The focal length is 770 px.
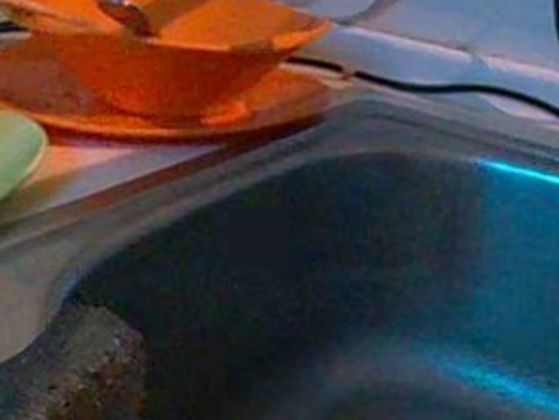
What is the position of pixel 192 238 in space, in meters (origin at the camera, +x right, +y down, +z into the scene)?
(-0.040, 0.014, 0.361)

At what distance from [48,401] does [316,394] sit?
0.41 meters

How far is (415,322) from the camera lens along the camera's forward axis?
48.6cm

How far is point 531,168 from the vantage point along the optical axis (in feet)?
1.48

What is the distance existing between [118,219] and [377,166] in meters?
0.18

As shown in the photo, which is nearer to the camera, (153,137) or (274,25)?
(153,137)

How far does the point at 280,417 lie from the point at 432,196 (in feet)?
0.53

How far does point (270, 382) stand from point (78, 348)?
0.37m

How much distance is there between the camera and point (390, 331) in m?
0.49

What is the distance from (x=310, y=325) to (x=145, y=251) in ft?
0.51

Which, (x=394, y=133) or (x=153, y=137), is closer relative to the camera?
(x=153, y=137)

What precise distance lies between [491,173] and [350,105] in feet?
0.36

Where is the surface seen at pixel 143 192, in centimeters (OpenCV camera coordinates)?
(-6.2, -0.7, 36.2)

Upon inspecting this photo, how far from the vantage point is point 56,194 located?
1.142 feet

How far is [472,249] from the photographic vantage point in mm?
465

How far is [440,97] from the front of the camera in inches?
21.61

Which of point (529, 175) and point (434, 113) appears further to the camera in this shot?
point (434, 113)

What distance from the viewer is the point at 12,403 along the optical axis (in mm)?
72

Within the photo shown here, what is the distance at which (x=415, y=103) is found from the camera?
543 mm

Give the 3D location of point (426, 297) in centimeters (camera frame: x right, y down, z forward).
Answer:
(9.4, 5.6, 48.0)

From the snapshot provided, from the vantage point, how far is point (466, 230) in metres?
0.46
